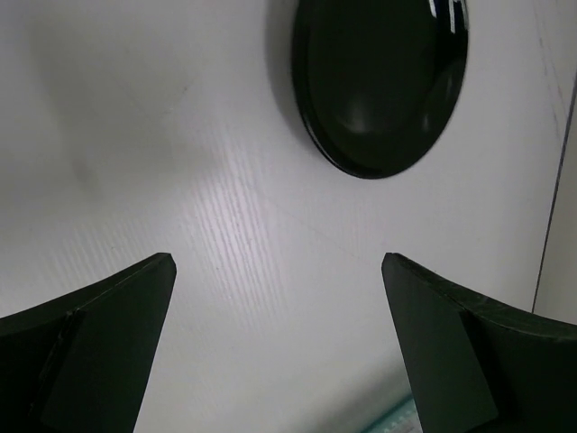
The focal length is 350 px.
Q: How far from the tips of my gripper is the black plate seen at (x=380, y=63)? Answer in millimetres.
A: 158 mm
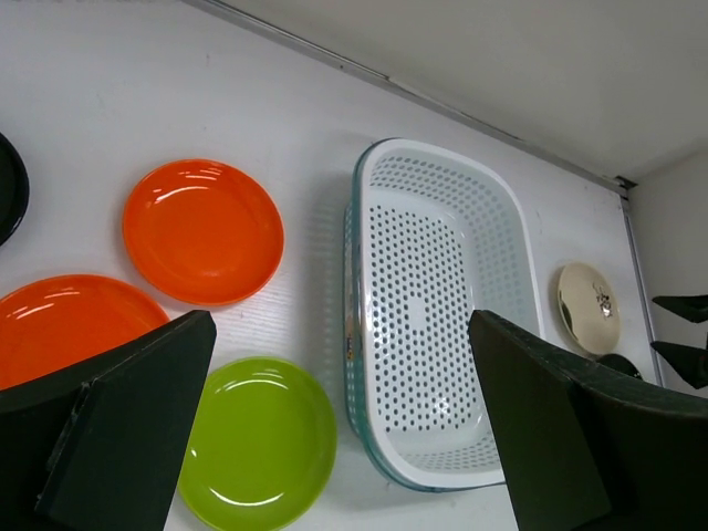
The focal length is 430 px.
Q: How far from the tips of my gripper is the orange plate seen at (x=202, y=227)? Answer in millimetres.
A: 318 mm
